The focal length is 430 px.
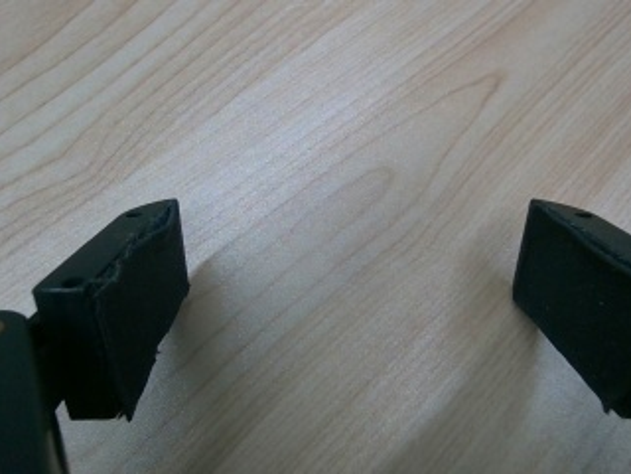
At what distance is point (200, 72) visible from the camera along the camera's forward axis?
0.131 meters

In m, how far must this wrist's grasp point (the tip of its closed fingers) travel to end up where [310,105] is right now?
0.045

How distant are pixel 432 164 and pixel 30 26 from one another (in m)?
0.136

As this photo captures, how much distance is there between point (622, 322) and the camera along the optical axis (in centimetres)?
6.4

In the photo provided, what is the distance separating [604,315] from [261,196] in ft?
0.261

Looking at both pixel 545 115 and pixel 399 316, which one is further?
pixel 545 115

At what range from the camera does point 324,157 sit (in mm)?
118

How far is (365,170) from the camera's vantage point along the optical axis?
0.116m

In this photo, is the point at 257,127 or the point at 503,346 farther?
the point at 257,127

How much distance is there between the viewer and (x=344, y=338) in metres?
0.098

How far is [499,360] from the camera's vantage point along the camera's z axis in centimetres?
9.6

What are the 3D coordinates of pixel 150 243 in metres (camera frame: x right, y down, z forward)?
(-0.029, 0.001, 0.076)

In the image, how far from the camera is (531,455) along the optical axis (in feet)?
0.288

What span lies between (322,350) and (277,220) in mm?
35

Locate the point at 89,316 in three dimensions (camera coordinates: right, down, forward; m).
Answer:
(-0.032, 0.011, 0.061)

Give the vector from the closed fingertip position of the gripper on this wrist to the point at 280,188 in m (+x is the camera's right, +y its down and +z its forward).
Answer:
(-0.021, -0.015, 0.003)

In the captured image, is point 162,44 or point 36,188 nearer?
point 36,188

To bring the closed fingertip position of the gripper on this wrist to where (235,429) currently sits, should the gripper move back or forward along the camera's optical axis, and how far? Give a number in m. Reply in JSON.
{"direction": "back", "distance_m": 0.021}

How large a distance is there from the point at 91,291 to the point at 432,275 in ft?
0.243

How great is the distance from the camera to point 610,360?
0.066 metres

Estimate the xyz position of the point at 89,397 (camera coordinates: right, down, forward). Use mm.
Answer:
(-35, 25, 66)

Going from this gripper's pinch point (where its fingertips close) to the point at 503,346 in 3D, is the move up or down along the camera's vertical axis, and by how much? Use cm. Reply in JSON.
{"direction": "down", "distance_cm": 2.3}

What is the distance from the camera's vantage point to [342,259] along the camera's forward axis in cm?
10.6

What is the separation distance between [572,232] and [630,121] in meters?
0.075

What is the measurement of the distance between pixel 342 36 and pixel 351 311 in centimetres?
8.9
